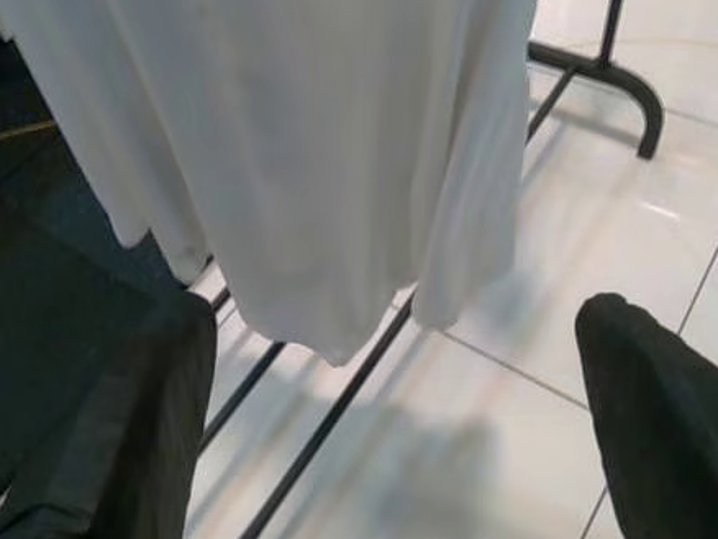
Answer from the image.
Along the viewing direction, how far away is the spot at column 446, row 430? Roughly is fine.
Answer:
84 centimetres
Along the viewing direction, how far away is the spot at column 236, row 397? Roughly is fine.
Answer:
78 centimetres
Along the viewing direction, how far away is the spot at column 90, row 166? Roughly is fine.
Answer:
47 centimetres
